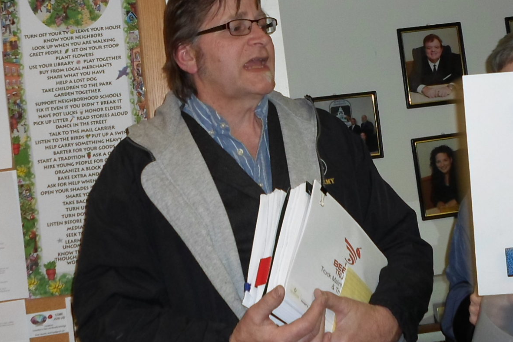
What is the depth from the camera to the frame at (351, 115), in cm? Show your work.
Edge pixels: (306, 98), (376, 98)
Physical size across the line of sight ~ 24.1 cm
Size in pixels = 376 - 306 = 70 px
Focal length ~ 800 px
Depth = focal length * physical size / size in pixels = 800 * 24.1 / 70 = 275.4 cm
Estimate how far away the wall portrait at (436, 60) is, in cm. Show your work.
Edge pixels: (429, 24), (440, 104)
Physical size across the line of sight ~ 28.1 cm
Size in pixels = sqrt((440 - 429)**2 + (104 - 24)**2) = 81 px
Depth = focal length * physical size / size in pixels = 800 * 28.1 / 81 = 277.5 cm
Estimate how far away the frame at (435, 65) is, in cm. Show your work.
Edge pixels: (428, 25), (438, 104)
Physical size across the line of sight ~ 28.0 cm
Size in pixels = sqrt((438 - 428)**2 + (104 - 25)**2) = 80 px
Depth = focal length * physical size / size in pixels = 800 * 28.0 / 80 = 280.0 cm
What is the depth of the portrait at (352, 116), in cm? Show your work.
Edge pixels: (306, 98), (376, 98)
Physical size across the line of sight ~ 24.3 cm
Size in pixels = 376 - 306 = 70 px
Depth = focal length * physical size / size in pixels = 800 * 24.3 / 70 = 277.7 cm
